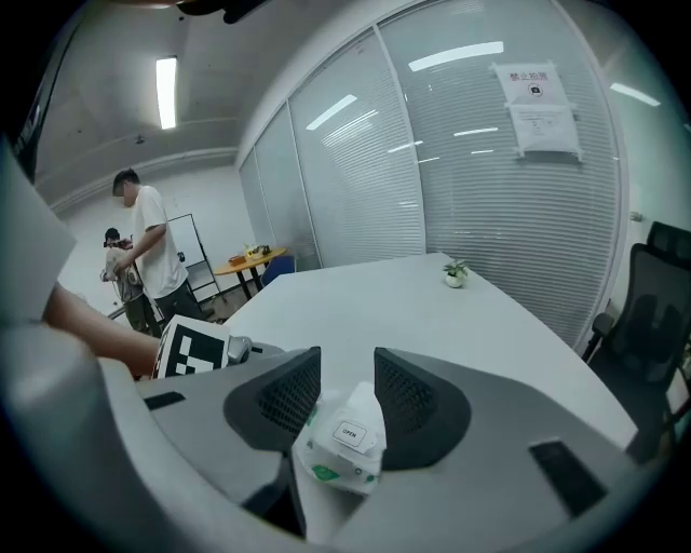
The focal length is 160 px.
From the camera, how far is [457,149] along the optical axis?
622mm

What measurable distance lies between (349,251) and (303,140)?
117.6 cm

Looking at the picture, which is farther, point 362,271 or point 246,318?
point 362,271

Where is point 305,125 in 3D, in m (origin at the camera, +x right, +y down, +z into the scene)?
(-0.409, -1.385, 1.220)

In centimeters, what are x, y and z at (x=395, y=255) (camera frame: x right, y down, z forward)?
(33.8, -11.5, 113.1)

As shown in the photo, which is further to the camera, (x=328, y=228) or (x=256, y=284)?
(x=256, y=284)

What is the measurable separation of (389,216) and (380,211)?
0.250 feet

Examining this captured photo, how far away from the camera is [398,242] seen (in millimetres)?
1078

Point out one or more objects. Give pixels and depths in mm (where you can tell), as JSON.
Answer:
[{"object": "pack", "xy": [342, 440]}, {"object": "small potted plant", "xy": [457, 274], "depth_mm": 475}]

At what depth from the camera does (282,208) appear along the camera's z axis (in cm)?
204.5

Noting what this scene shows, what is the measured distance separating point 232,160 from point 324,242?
11.562 feet

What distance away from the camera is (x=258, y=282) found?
2001 mm

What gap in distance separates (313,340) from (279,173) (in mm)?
2148

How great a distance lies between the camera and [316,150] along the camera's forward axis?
125.4cm

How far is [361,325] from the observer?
0.429 metres

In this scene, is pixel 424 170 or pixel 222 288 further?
pixel 222 288

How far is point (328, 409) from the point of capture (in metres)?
0.226

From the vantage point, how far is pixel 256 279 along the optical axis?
77.60 inches
